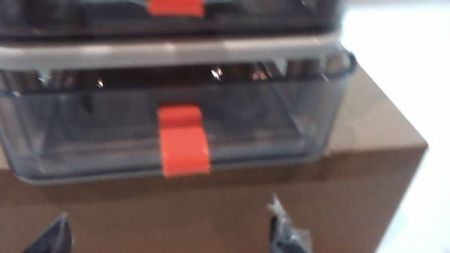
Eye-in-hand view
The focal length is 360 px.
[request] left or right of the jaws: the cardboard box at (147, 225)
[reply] left
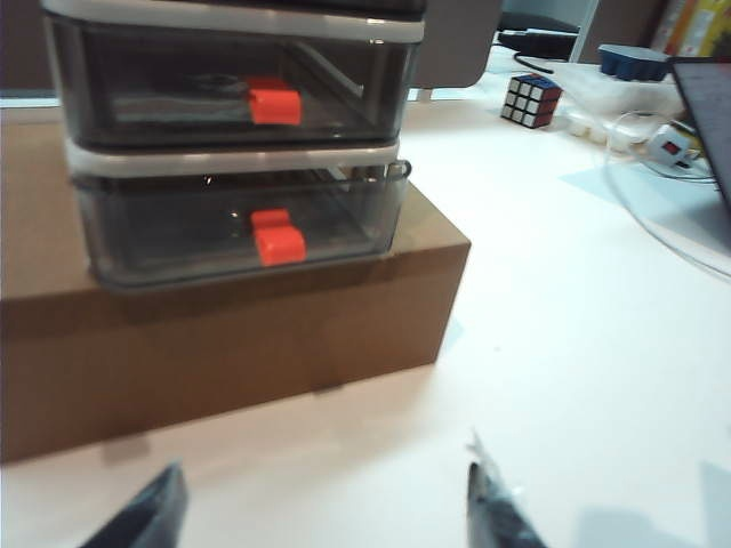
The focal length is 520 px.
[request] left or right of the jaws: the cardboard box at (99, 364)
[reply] left
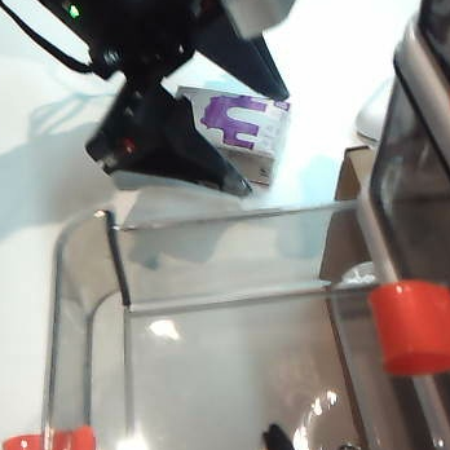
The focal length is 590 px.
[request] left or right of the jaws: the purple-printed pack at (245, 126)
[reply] right
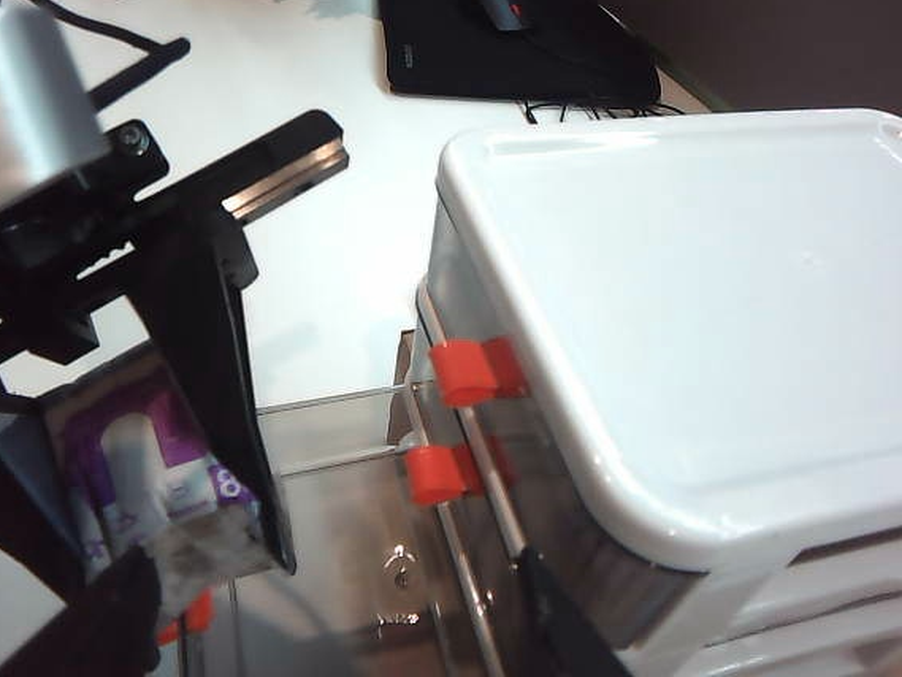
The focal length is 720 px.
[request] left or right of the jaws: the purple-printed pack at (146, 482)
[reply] left
